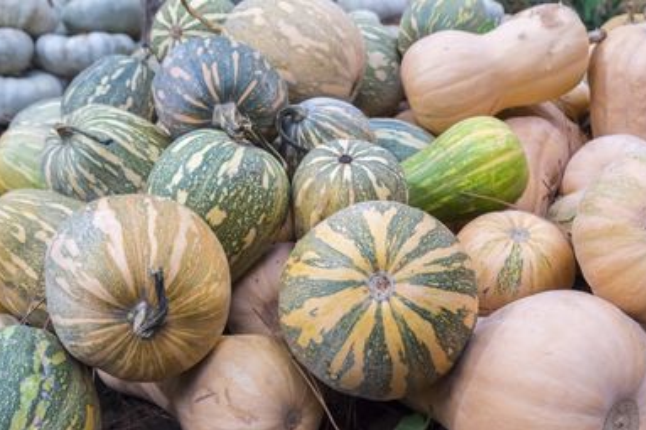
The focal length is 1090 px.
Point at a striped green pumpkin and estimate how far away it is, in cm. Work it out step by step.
Location: (378, 301)
Edges: (290, 349), (462, 252)
Apparent span = sqrt((462 - 290)^2 + (349 - 252)^2) = 197 px
True span ≈ 19.5 cm
Distance = focal length * true span / apparent span = 1090 * 19.5 / 197 = 107.9 cm
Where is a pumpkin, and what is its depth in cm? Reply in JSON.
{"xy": [554, 403], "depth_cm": 103.7}
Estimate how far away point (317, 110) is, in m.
1.36
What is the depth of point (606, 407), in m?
1.05
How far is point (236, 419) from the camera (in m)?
1.11
